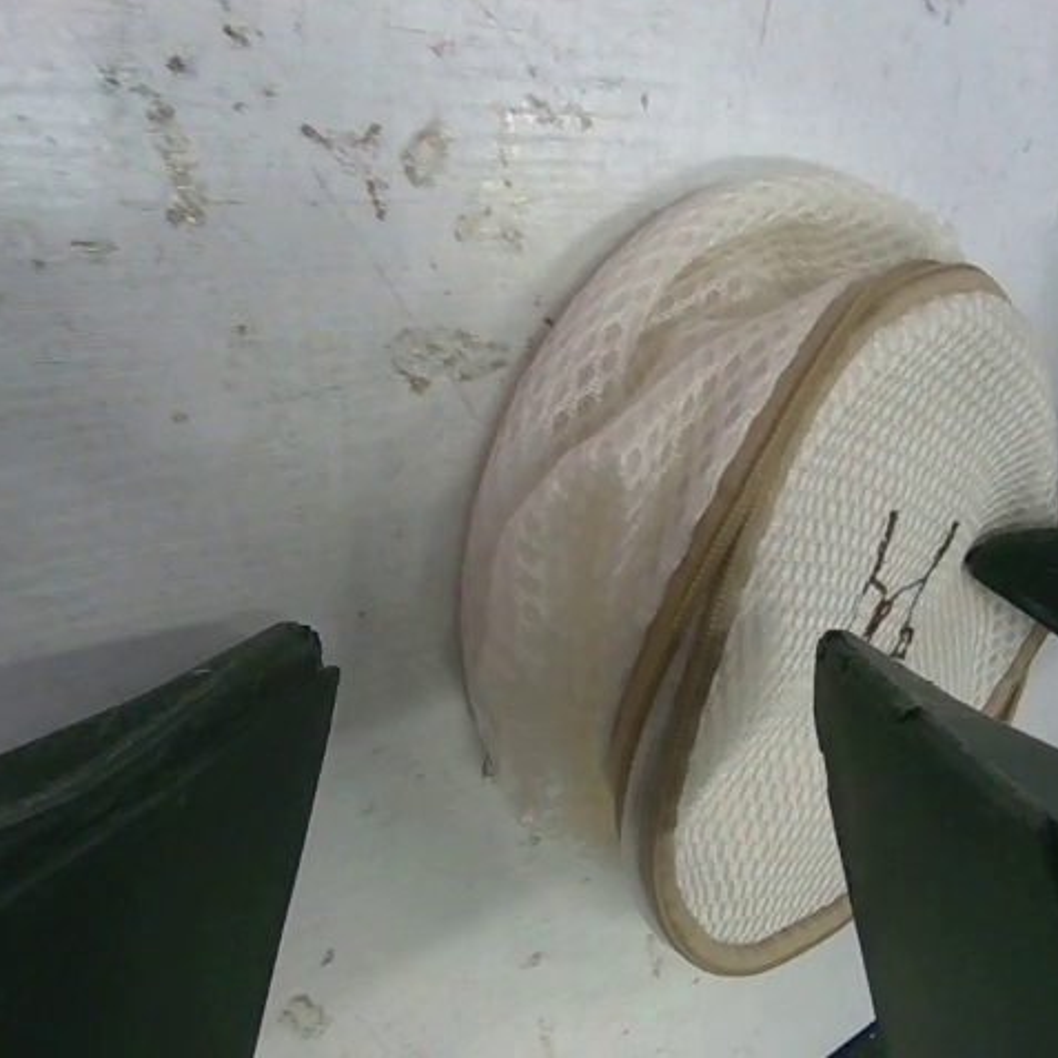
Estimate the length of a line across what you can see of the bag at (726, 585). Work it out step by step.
True size: about 13.6 cm
Endpoints: (540, 826), (973, 266)
Size in pixels = sqrt((973 - 540)^2 + (826 - 266)^2) = 708 px
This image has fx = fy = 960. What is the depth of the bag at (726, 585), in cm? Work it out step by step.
Depth = focal length * true size / size in pixels = 960 * 13.6 / 708 = 18.4 cm
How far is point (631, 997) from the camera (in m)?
0.23
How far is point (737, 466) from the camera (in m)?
0.15
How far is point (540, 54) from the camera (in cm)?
16.1
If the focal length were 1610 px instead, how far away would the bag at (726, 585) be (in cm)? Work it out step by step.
Depth = focal length * true size / size in pixels = 1610 * 13.6 / 708 = 30.9 cm
